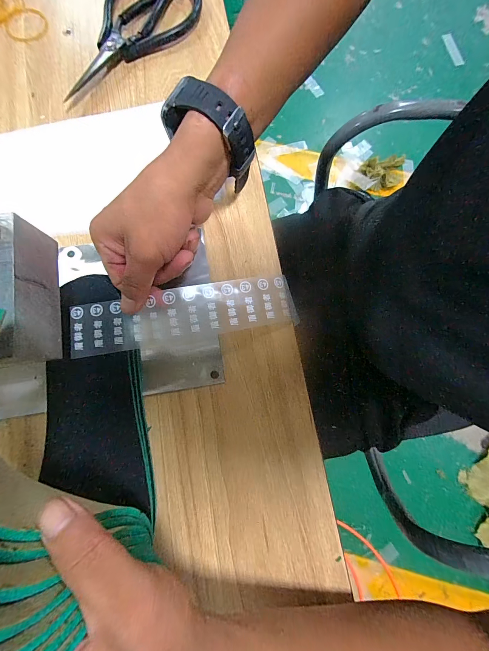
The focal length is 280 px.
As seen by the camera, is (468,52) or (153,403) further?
(468,52)

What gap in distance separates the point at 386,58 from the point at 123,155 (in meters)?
1.369

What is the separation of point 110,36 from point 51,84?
0.080 meters

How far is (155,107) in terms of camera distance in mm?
262

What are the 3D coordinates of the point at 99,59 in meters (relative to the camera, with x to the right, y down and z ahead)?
(-0.149, -0.275, 0.269)

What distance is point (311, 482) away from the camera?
0.234 m

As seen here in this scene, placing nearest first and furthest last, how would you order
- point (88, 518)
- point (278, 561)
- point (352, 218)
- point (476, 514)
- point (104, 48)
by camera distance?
point (88, 518), point (278, 561), point (104, 48), point (352, 218), point (476, 514)

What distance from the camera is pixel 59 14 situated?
28.9cm

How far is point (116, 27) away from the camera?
0.900 feet

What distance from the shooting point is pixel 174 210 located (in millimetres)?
179

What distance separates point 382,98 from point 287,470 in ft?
5.191

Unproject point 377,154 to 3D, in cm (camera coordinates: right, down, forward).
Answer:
(51.9, -67.2, 107.4)

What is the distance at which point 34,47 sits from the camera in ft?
0.913

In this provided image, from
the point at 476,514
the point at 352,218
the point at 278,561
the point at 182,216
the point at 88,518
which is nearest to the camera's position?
the point at 88,518

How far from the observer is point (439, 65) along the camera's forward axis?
45.12 inches

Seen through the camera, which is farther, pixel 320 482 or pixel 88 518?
pixel 320 482

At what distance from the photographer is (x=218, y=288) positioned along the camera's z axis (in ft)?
0.762

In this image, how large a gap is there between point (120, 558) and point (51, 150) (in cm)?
33.6

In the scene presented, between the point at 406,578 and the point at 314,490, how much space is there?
3.703 ft

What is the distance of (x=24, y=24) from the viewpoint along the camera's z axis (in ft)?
0.927

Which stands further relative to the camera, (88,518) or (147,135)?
(147,135)

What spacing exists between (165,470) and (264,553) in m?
0.098

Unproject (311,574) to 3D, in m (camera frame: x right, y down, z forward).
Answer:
(0.050, 0.188, 0.223)
